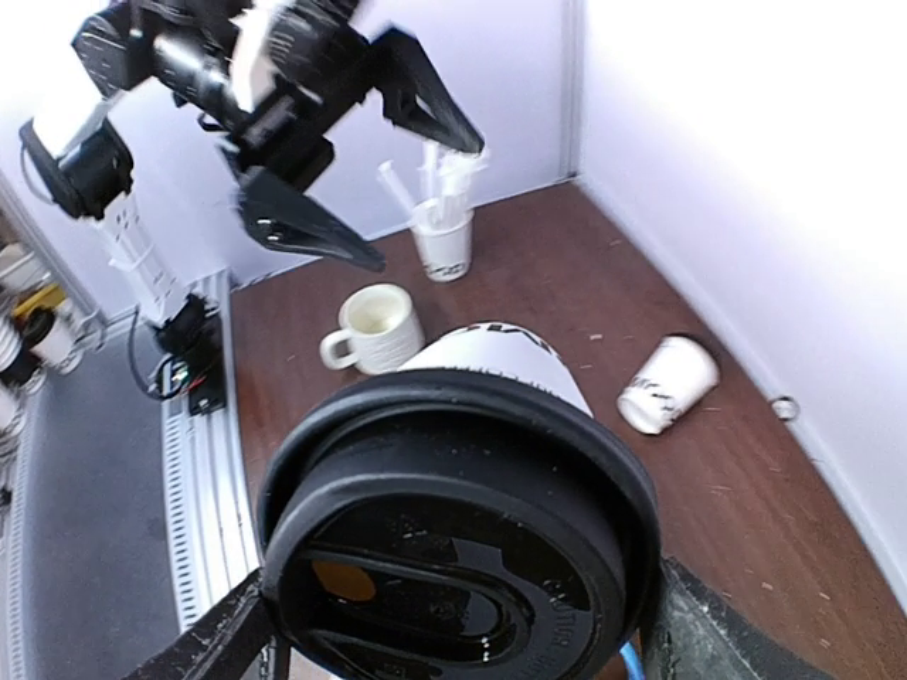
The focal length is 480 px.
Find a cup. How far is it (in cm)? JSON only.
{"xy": [366, 339], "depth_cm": 60.2}
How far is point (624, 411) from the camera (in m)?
0.58
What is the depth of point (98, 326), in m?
0.77
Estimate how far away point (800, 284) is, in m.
0.51
